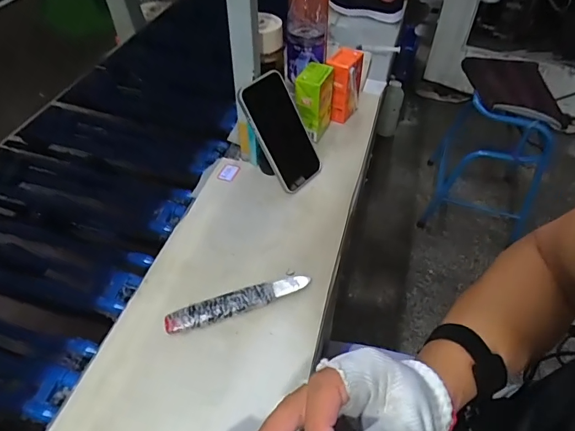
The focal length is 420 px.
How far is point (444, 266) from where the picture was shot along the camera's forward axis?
53.85 inches

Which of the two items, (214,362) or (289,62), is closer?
(214,362)

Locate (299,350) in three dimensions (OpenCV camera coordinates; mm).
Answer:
(14, 148, 465)

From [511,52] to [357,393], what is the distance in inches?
77.45

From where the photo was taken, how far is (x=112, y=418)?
417mm

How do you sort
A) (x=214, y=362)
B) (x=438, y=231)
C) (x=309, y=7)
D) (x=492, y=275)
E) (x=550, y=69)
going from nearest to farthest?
(x=492, y=275) < (x=214, y=362) < (x=309, y=7) < (x=438, y=231) < (x=550, y=69)

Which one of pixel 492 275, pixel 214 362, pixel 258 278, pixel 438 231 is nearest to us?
pixel 492 275

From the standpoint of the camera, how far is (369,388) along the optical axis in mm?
271

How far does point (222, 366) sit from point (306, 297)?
0.392 feet

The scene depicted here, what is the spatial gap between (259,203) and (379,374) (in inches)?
14.37

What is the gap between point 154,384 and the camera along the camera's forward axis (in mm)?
439

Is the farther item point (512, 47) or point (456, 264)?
point (512, 47)

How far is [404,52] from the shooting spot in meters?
2.101

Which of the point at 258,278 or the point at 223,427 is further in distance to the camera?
the point at 258,278

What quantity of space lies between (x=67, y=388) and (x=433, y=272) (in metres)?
1.125

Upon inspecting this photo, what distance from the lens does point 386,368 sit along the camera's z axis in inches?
11.16

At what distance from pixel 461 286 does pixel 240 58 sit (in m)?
1.082

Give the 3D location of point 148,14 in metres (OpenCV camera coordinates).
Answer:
(-0.198, -0.290, 0.621)

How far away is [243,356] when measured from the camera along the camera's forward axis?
459 millimetres

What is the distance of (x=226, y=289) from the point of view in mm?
512

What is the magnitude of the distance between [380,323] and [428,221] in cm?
44.2

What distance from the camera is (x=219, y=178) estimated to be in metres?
0.639

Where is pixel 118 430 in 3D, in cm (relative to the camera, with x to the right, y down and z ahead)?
(-15.8, 20.3, 41.1)
